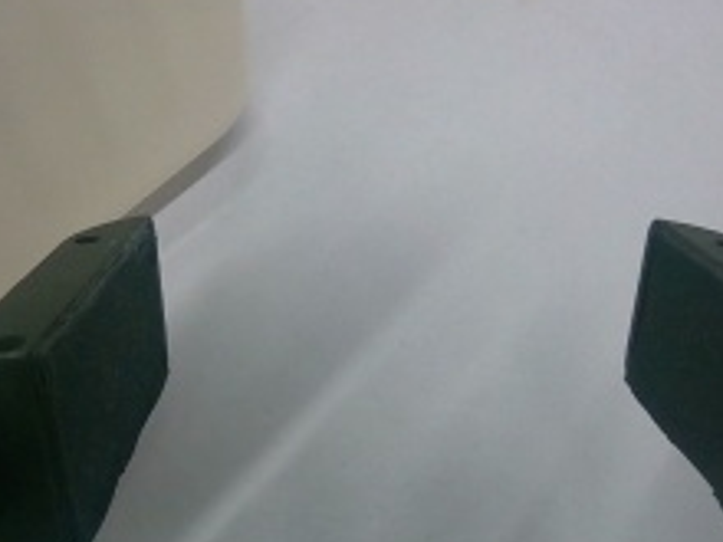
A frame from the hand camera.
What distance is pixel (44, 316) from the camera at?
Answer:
About 3.1 inches.
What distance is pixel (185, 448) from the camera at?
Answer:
About 4.9 inches.
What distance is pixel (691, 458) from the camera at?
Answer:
About 3.6 inches.
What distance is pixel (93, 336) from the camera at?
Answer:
About 3.3 inches.
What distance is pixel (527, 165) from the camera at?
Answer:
About 6.5 inches.
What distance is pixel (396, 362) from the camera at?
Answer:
About 5.3 inches.
